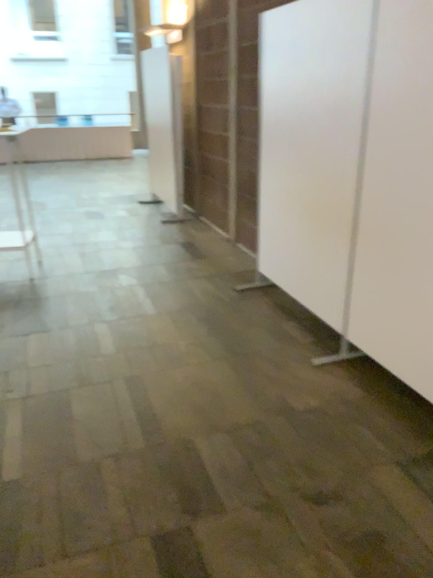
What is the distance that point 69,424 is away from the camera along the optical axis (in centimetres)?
232

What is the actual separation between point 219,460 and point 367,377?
1.05 meters

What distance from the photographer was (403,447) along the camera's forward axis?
2146mm

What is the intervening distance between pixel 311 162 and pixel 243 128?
5.59 ft

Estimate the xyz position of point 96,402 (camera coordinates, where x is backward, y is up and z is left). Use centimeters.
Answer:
(-249, -59, 62)

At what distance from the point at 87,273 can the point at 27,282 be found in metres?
0.50

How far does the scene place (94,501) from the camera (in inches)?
74.1

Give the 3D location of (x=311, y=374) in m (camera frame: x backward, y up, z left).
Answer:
(-2.71, -0.49, -0.52)

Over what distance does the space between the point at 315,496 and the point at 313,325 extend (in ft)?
4.78

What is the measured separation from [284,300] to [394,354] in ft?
4.21

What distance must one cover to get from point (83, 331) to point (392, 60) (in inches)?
93.2

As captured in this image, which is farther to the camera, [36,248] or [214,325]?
[36,248]

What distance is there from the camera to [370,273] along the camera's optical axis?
8.20ft

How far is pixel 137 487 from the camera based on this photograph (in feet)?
6.38

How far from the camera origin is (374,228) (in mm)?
2412

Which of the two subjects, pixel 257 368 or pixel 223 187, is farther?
pixel 223 187

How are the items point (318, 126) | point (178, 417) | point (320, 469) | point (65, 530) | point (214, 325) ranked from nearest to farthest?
point (65, 530) → point (320, 469) → point (178, 417) → point (318, 126) → point (214, 325)

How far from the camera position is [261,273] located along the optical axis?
3.91 metres

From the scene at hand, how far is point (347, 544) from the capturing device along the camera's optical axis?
1.69 metres

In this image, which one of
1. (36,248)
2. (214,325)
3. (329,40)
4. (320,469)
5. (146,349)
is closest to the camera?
(320,469)

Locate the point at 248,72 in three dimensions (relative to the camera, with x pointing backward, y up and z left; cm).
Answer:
(-422, 187, -27)

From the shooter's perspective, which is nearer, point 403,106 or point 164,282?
point 403,106

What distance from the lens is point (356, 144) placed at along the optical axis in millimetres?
2459
